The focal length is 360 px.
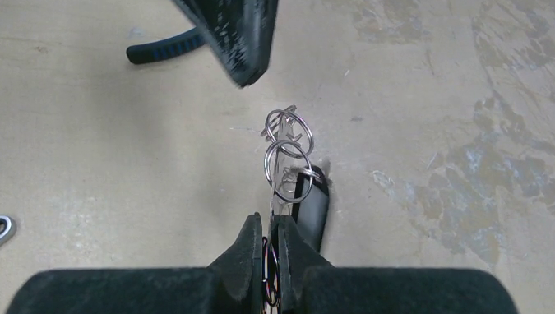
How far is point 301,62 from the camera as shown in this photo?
0.350 meters

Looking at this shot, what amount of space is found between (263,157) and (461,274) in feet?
0.884

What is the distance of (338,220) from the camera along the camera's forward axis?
283mm

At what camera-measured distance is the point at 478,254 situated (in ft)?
0.915

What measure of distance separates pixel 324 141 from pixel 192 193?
0.120 m

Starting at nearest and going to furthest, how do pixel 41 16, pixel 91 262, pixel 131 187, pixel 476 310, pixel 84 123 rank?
pixel 476 310, pixel 91 262, pixel 131 187, pixel 84 123, pixel 41 16

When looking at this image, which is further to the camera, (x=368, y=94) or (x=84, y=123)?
(x=368, y=94)

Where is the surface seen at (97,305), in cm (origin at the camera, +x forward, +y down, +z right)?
(3.3, 1.4, -1.6)

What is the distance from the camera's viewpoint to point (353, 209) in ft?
0.944

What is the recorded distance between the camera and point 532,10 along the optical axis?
1.345 feet

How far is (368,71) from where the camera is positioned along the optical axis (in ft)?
1.154

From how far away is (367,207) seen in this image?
290 mm

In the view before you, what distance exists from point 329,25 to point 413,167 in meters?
0.174

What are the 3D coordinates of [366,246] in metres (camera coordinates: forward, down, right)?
(0.276, 0.068, 0.068)

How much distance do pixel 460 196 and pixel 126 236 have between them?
0.270 meters

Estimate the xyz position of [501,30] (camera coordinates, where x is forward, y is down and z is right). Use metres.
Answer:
(0.391, -0.142, 0.250)

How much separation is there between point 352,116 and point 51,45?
0.969ft

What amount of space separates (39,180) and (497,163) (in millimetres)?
386

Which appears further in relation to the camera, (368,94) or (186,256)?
(368,94)

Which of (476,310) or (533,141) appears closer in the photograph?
(476,310)

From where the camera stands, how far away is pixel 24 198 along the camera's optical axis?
27.2 cm

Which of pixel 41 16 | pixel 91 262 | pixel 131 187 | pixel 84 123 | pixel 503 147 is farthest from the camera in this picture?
pixel 41 16

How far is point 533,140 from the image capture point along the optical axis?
1.081 feet
